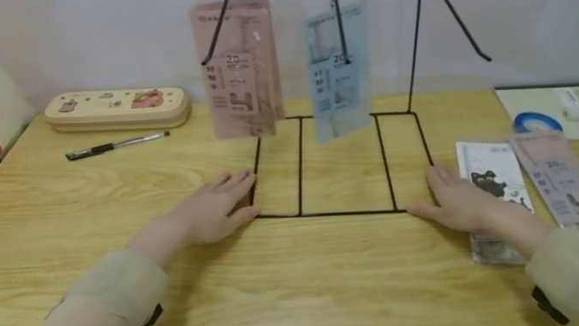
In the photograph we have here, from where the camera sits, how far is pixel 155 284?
0.40 meters

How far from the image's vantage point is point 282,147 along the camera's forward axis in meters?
0.65

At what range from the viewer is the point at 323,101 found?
52.3cm

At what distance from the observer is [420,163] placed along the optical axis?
1.995ft

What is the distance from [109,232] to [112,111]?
0.22m

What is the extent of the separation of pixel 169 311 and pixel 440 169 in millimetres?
391

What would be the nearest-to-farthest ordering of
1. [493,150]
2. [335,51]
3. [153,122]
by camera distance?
[335,51]
[493,150]
[153,122]

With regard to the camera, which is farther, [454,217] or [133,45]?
[133,45]

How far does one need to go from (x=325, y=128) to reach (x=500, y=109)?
12.32 inches

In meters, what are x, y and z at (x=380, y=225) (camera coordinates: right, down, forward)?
(0.117, 0.085, 0.543)

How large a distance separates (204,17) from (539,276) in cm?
43.3

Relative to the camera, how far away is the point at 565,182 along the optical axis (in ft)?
1.80

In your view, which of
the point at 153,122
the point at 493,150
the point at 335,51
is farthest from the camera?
the point at 153,122

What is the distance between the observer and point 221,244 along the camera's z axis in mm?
540

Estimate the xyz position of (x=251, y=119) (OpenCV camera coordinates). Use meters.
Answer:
(-0.049, -0.067, 0.566)

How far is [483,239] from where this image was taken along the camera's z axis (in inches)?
20.17

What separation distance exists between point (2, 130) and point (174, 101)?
0.27 metres

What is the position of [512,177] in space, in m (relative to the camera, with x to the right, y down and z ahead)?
(0.308, 0.021, 0.568)

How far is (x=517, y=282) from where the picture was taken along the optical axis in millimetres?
473

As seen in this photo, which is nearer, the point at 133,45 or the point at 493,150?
the point at 493,150

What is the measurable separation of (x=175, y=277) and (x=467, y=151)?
0.44 m

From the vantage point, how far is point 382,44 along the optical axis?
2.138ft

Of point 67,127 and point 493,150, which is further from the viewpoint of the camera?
point 67,127
